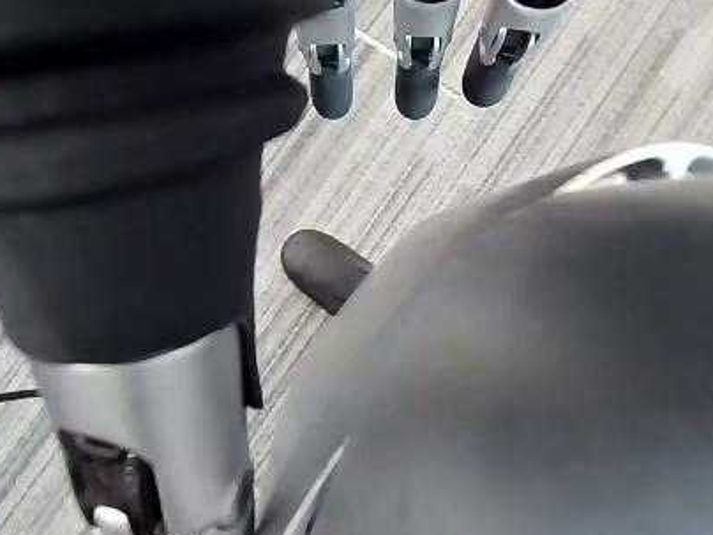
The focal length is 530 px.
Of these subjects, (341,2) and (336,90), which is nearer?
(341,2)

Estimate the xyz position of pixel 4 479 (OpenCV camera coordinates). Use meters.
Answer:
(-0.342, 0.205, 0.511)

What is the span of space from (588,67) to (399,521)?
60.9cm

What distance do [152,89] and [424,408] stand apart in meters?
0.048

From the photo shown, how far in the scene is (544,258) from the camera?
73mm

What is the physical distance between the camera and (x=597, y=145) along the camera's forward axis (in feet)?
1.842

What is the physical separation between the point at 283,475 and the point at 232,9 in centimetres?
7.0

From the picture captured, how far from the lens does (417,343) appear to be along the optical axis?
7.4 centimetres

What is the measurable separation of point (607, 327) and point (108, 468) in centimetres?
6.5

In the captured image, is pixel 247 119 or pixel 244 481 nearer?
pixel 247 119

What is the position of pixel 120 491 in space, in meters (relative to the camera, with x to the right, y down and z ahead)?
(-0.031, 0.030, 0.071)

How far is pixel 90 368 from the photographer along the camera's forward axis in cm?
6.2

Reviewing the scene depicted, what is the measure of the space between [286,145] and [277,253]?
0.116 meters

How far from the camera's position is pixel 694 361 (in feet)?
0.202

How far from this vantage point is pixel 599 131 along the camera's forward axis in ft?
1.847

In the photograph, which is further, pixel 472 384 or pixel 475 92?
pixel 475 92

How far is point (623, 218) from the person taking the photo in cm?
7.1

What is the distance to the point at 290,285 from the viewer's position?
1.783ft

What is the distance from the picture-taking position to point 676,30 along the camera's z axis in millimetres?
570

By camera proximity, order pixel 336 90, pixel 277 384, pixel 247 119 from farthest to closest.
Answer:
pixel 277 384 > pixel 336 90 > pixel 247 119

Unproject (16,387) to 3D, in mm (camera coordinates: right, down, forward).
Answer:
(-340, 120, 524)

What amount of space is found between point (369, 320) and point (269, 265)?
18.18 inches

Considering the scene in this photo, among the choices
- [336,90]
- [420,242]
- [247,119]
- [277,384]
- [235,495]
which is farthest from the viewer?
[277,384]
